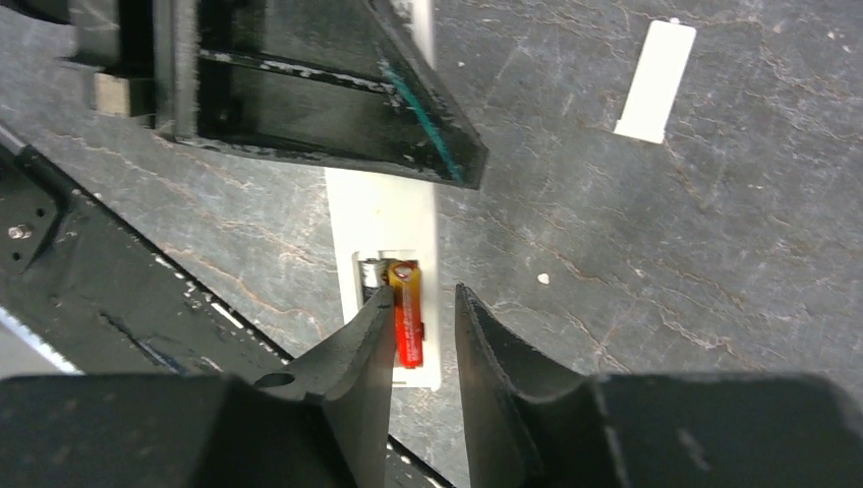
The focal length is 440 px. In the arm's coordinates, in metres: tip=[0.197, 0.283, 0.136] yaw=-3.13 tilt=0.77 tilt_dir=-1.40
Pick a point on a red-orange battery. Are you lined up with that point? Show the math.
Red-orange battery: pixel (405, 277)
Where the gripper would land if it went straight down: (426, 293)
Gap right in the image ≈ -0.007 m
Gap up in the image ≈ 0.006 m
Image right, in the arm's axes = (cos(yaw), sin(yaw)) = (cos(-3.13), sin(-3.13)) = (-1.000, -0.012)
Image up, in the arm's axes = (-sin(yaw), cos(yaw)) = (0.012, -1.000)
Move = gap right * image right + gap up * image up = -0.007 * (-1.000, -0.012) + 0.006 * (0.012, -1.000) = (0.007, -0.006) m
Target = tip + move = (0.197, 0.283) + (0.007, -0.006) = (0.204, 0.277) m
Length of the move = sqrt(0.007^2 + (-0.006)^2) = 0.009 m
Lined up (within 0.02 m)? 0.009 < 0.02, so yes
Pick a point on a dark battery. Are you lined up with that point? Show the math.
Dark battery: pixel (372, 266)
Where the gripper would land if it went straight down: (426, 293)
Gap right in the image ≈ -0.019 m
Gap up in the image ≈ 0.009 m
Image right, in the arm's axes = (cos(yaw), sin(yaw)) = (cos(-3.13), sin(-3.13)) = (-1.000, -0.012)
Image up, in the arm's axes = (-sin(yaw), cos(yaw)) = (0.012, -1.000)
Move = gap right * image right + gap up * image up = -0.019 * (-1.000, -0.012) + 0.009 * (0.012, -1.000) = (0.019, -0.009) m
Target = tip + move = (0.197, 0.283) + (0.019, -0.009) = (0.216, 0.274) m
Length of the move = sqrt(0.019^2 + (-0.009)^2) = 0.021 m
Lined up (within 0.02 m)? 0.021 >= 0.02, so no
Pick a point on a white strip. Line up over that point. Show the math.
White strip: pixel (670, 40)
Where the gripper would land if it went straight down: (426, 293)
Gap right in the image ≈ 0.114 m
Gap up in the image ≈ 0.115 m
Image right, in the arm's axes = (cos(yaw), sin(yaw)) = (cos(-3.13), sin(-3.13)) = (-1.000, -0.012)
Image up, in the arm's axes = (-sin(yaw), cos(yaw)) = (0.012, -1.000)
Move = gap right * image right + gap up * image up = 0.114 * (-1.000, -0.012) + 0.115 * (0.012, -1.000) = (-0.113, -0.116) m
Target = tip + move = (0.197, 0.283) + (-0.113, -0.116) = (0.084, 0.167) m
Length of the move = sqrt((-0.113)^2 + (-0.116)^2) = 0.162 m
Lined up before the move (within 0.02 m)? 0.162 >= 0.02, so no
